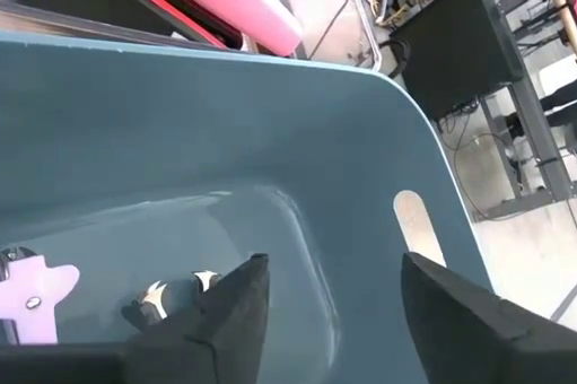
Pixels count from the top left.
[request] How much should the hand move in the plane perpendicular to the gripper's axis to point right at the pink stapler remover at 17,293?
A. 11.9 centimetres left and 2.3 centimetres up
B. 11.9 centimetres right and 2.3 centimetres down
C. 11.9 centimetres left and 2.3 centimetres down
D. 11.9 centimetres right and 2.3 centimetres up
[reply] C
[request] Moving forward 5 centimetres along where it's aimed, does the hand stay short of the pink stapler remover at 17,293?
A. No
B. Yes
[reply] A
